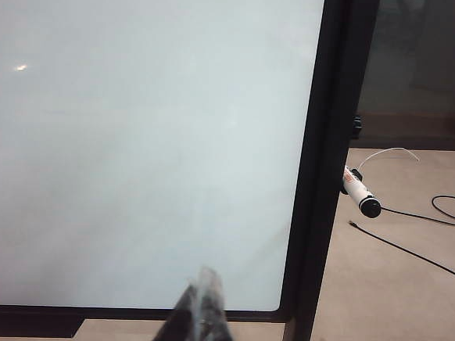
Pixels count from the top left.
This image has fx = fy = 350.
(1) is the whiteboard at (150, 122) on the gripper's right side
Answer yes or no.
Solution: No
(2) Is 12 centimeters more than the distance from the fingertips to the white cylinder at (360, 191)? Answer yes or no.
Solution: No
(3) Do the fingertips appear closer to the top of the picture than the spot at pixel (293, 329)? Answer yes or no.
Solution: Yes
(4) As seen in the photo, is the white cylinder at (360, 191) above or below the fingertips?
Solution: Above
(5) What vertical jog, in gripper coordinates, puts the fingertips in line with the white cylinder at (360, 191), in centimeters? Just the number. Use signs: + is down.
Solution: 9.5
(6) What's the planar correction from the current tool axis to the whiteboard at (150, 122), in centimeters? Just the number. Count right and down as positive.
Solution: -6.3, 5.2
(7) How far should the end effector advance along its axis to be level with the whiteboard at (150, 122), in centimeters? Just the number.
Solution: 20.3
